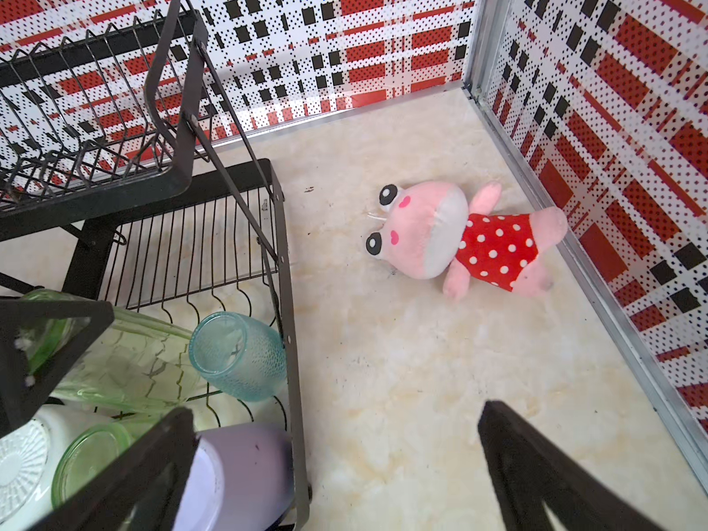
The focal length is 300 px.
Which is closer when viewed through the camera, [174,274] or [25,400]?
[25,400]

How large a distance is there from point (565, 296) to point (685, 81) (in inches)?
8.20

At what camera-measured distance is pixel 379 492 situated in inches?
11.71

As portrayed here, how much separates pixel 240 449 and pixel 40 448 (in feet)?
0.625

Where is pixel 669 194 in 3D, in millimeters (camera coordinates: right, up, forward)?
(311, 66, 313)

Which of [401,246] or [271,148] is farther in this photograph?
[271,148]

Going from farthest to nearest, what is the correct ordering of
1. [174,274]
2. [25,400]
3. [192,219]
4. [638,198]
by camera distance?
1. [192,219]
2. [174,274]
3. [638,198]
4. [25,400]

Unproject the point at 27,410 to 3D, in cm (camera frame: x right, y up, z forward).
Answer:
(-18.1, -7.5, 15.3)

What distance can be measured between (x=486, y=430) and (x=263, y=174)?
1.380ft

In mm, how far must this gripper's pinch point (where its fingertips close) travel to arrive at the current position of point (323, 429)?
261

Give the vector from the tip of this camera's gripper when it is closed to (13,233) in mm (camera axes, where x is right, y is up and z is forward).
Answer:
(-215, 68, 82)

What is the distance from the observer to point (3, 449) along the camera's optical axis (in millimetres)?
240

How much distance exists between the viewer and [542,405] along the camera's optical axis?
1.043ft

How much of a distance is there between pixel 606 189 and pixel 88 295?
68.9 cm

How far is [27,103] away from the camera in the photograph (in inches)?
18.30

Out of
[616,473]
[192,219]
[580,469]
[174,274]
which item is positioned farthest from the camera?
[192,219]

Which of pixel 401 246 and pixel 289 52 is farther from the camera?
pixel 289 52

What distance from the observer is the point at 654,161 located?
0.320 metres

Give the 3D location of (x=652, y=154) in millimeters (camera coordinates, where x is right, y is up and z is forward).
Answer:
(302, 105, 321)

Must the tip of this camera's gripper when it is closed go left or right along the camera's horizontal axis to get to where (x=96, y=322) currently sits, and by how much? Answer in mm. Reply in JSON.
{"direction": "left", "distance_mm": 180}

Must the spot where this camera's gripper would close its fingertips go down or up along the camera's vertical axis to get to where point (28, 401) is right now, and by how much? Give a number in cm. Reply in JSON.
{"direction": "down", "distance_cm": 2.1}

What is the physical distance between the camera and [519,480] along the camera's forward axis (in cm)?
8.4

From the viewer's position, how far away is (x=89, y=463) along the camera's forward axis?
0.759 ft

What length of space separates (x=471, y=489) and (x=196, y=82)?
1.361 ft

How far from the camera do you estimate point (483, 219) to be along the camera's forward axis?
0.344 m

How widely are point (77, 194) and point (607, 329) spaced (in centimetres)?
49.9

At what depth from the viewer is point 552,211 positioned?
0.326 meters
